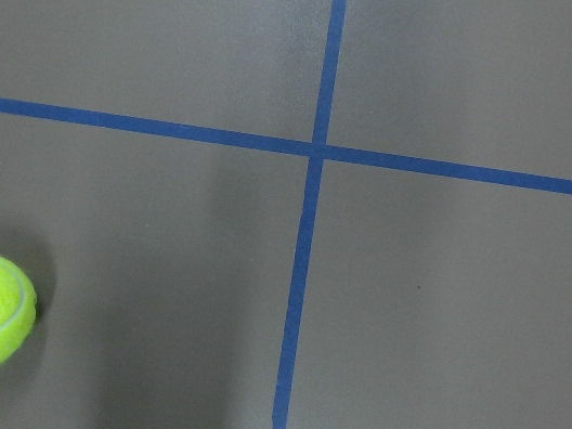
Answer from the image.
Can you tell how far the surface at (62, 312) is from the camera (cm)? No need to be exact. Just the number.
34

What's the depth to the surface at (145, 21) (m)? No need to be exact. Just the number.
0.36

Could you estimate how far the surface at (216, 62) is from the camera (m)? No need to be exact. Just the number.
0.35

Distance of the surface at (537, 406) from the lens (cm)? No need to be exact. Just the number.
34

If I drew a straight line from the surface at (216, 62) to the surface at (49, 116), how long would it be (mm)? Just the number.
122

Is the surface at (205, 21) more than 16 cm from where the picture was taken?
Yes

